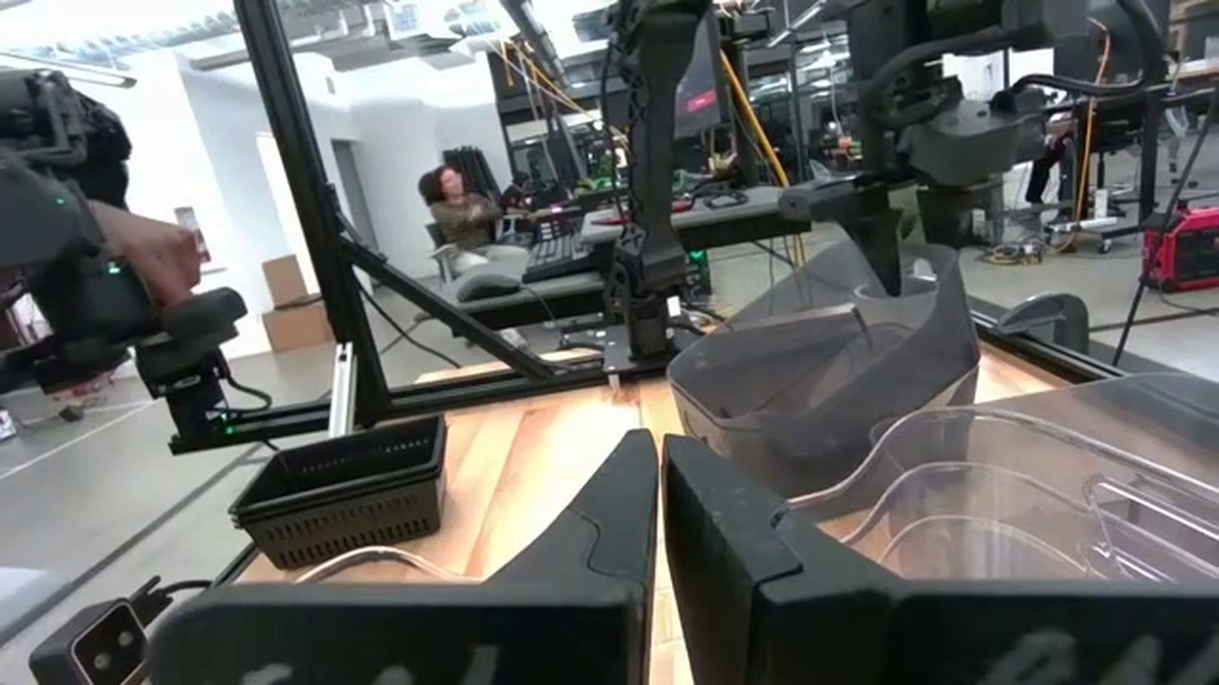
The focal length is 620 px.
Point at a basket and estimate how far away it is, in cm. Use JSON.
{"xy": [345, 493], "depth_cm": 47.4}
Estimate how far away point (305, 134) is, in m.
0.687
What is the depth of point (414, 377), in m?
0.918
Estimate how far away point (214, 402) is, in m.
0.764
